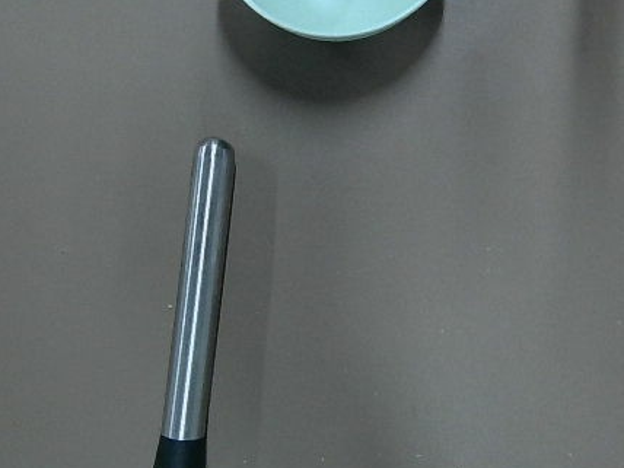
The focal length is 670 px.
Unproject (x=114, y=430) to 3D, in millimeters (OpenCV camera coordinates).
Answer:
(-119, 118, 410)

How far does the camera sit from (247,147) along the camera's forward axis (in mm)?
404

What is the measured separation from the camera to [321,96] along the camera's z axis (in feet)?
1.315

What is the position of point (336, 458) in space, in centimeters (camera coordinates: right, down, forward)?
(1.4, 13.1, 39.9)

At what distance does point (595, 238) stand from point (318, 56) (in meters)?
0.192

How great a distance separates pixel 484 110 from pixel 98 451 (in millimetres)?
307

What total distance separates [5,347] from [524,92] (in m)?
0.349

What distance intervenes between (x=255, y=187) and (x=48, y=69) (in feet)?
0.495

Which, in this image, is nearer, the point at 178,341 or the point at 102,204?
the point at 178,341

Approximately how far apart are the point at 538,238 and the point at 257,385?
18.5 cm

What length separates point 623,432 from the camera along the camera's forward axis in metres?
0.386

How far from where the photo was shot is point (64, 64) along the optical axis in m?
0.414

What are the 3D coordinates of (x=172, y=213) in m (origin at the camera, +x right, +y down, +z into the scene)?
(-0.085, -0.012, 0.408)

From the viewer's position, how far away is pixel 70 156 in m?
0.414

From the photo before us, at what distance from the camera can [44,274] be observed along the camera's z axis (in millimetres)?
414

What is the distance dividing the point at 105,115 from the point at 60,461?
8.36 inches

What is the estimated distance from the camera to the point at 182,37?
0.408 meters

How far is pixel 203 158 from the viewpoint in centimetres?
38.7

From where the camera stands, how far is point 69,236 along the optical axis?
0.413 m
